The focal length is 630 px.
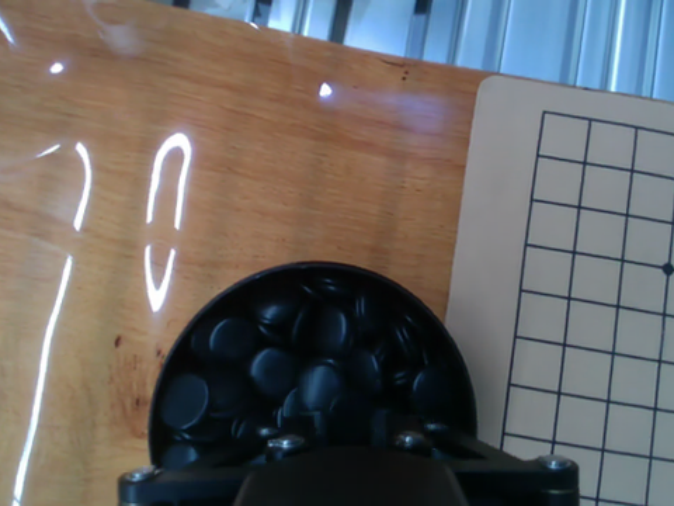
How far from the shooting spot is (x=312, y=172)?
0.308 m

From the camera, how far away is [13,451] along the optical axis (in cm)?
29.0

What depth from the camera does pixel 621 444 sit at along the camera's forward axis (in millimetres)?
297

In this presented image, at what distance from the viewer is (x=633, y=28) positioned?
0.325 m

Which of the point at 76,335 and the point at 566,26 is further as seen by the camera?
the point at 566,26

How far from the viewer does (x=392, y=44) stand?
12.60 inches

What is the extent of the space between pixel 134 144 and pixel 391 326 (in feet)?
0.494

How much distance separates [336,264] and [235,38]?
0.132 meters

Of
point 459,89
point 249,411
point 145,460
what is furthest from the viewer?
point 459,89

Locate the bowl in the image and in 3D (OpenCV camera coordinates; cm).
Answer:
[316, 368], at (-0.8, 4.8, 26.4)

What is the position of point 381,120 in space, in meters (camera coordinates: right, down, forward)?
(0.022, -0.066, 0.313)

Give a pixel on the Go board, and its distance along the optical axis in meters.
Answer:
(638,267), 0.307 meters

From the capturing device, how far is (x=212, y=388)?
255 mm

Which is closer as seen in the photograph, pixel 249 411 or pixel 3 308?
pixel 249 411

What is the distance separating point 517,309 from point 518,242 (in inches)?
1.29

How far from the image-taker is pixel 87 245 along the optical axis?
0.301 m

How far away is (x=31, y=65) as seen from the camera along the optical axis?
1.012ft

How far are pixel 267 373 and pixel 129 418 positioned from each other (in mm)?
76

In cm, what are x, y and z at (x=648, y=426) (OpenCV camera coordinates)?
(14.8, 8.2, 29.8)
